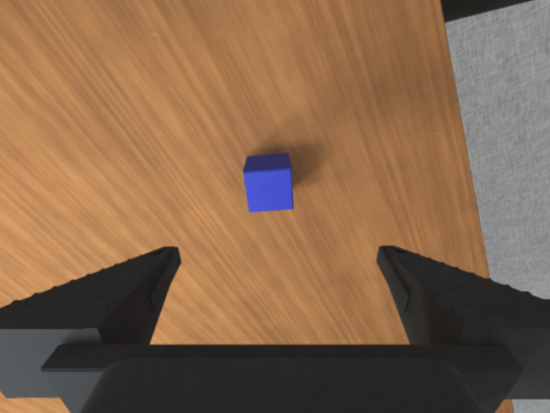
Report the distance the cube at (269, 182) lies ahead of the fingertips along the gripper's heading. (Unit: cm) 8.6 cm
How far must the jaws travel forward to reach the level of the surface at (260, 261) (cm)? 12.2 cm
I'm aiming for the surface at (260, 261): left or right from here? left
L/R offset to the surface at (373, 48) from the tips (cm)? 7.0 cm to the right
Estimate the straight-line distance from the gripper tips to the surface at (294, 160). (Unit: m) 0.123 m
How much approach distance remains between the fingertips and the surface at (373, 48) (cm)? 12.3 cm
